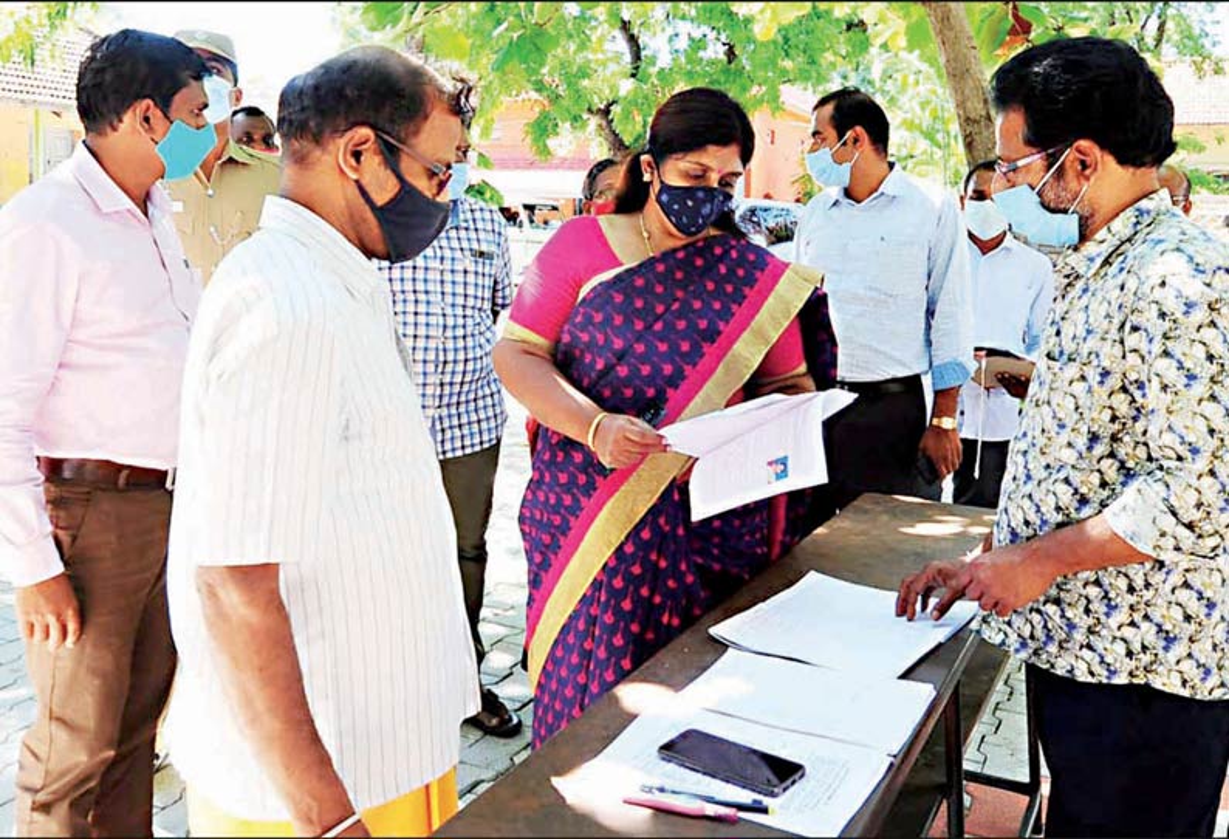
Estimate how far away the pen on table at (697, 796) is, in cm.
137.0
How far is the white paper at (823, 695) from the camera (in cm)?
172.0
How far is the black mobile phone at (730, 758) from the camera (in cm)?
146.7
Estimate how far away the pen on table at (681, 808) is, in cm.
135.8
